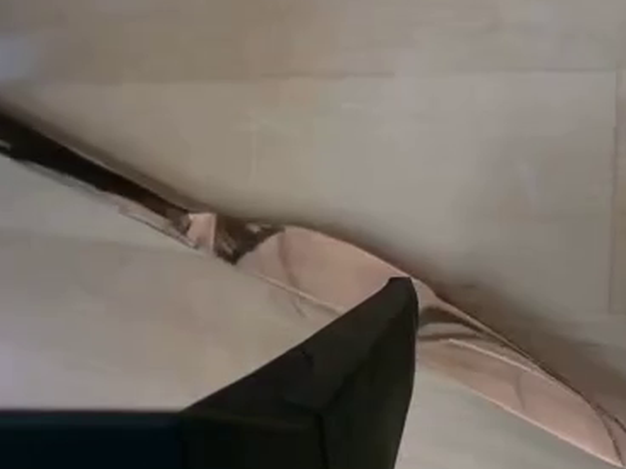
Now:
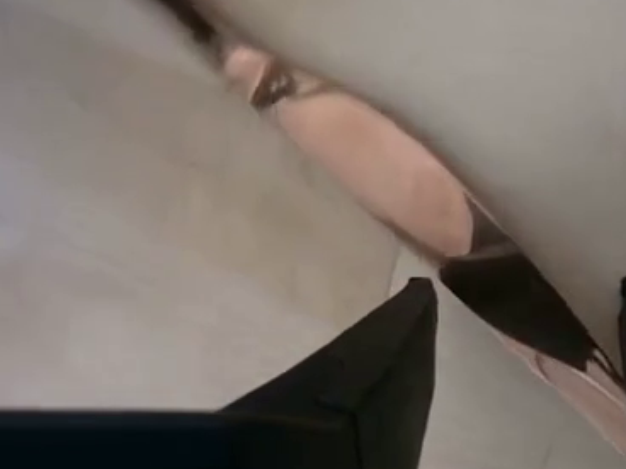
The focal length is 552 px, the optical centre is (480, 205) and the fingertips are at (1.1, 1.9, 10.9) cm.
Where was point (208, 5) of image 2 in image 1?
[164, 188]
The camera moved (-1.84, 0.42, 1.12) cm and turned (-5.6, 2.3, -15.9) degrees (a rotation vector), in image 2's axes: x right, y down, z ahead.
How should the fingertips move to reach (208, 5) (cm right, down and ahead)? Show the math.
Same point in image 1: (164, 188)
Lens distortion: small
With the camera's turn undone = (164, 188) rotated by (5.6, -2.3, 15.9) degrees = (154, 40)
Shift in x = 154 − 208 = -54 px
Pixels from centre = 154 − 480 = -326 px
Depth = (focal length × move right − pixels from centre × move ahead) ÷ shift = (552 × (-1.84) − (-326) × 1.12) ÷ (-54) = (-1015.68 − (-365.12)) ÷ (-54) = -650.56 ÷ (-54) = 12.0 cm
Right of the camera = (x − centre x) × depth ÷ focal length = (208 − 480) × 12.0 ÷ 552 = -5.9 cm
Down from the camera = (y − centre y) × depth ÷ focal length = (5 − 205) × 12.0 ÷ 552 = -4.3 cm
From the fingertips = (right, down, depth) − fingertips = (-5.9, -4.3, 12.0) − (1.1, 1.9, 10.9) = (-7.0, -6.2, 1.1) cm
Is that point where the fingertips would close? no
